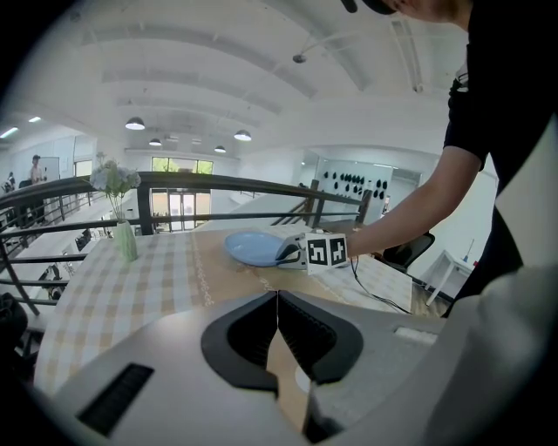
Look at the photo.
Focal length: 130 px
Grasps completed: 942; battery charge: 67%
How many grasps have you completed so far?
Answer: I have completed 942 grasps so far.
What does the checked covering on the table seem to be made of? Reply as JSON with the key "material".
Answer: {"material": "fabric"}
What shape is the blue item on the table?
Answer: It is round.
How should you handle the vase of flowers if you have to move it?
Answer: Grip the vase gently around its body and keep it upright so that it doesn't tip over or crush the flowers.
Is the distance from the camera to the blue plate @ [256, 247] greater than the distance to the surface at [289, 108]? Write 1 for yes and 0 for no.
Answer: 0
